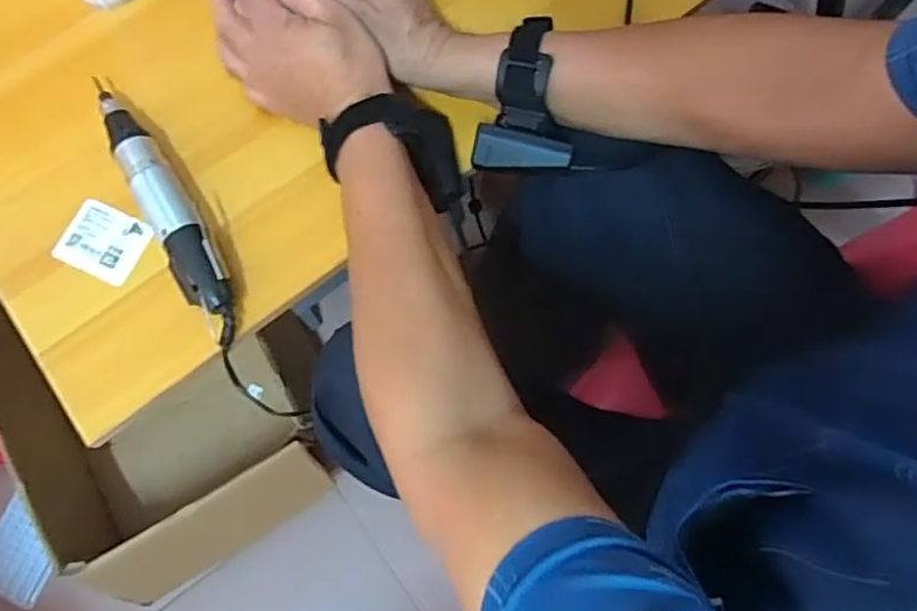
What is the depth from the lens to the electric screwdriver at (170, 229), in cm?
48.2
